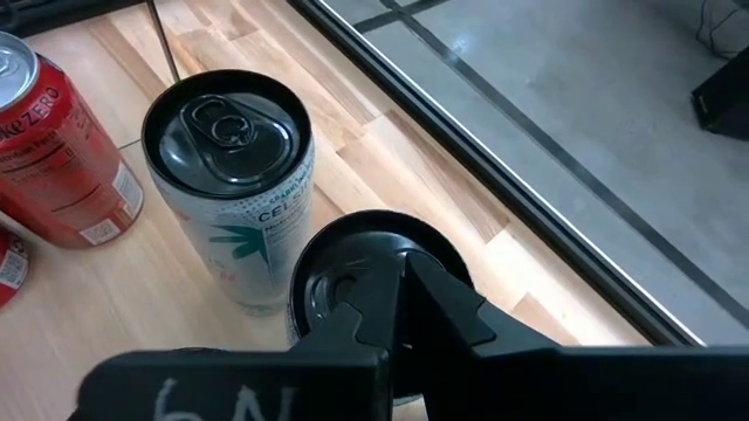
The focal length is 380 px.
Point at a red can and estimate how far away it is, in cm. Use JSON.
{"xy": [71, 192], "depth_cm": 19.8}
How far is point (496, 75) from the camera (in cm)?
177.0
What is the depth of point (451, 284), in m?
0.083
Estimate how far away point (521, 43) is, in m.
1.913
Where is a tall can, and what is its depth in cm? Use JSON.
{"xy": [227, 128], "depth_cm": 12.7}
